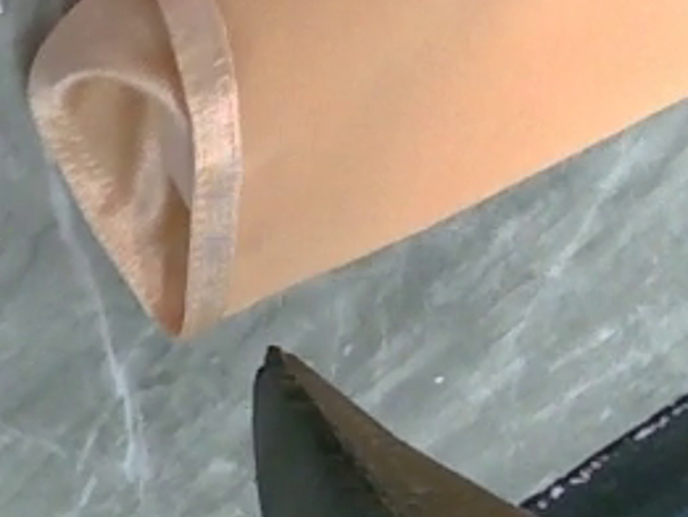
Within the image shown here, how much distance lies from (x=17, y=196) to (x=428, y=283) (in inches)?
4.33

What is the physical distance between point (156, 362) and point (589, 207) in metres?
0.111

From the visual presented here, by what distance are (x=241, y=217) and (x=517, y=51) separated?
0.059 m

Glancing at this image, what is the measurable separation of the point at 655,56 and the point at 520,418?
13.2cm

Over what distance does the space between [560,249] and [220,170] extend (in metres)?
0.131

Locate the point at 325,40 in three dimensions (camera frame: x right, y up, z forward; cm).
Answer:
(-0.4, 3.4, 18.3)

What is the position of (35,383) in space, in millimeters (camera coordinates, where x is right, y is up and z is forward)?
(-65, -27, 234)

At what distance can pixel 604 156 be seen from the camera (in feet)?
0.918

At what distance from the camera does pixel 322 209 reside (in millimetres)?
210

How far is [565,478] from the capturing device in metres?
0.369

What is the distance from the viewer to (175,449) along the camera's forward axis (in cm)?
27.0

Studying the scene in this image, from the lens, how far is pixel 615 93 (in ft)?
0.773

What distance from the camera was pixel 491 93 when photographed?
0.712ft

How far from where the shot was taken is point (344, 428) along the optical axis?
0.113 m

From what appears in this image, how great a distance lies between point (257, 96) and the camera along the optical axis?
0.179 metres

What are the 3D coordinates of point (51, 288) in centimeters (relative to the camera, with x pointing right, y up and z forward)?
(-5.8, -0.6, 22.0)

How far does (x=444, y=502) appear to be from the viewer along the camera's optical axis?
9.7cm

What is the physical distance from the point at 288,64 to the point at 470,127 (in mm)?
51
